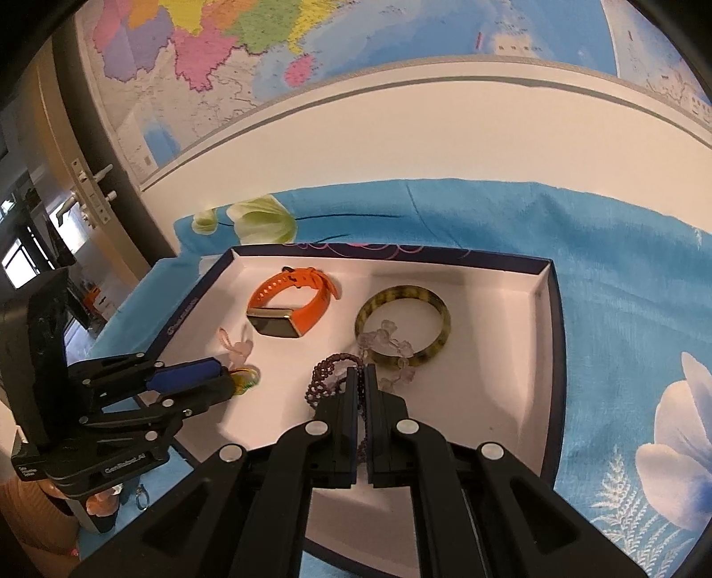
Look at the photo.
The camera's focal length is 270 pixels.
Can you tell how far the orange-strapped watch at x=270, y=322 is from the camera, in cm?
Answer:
roughly 18.7 cm
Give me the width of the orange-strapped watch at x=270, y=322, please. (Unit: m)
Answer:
roughly 0.066 m
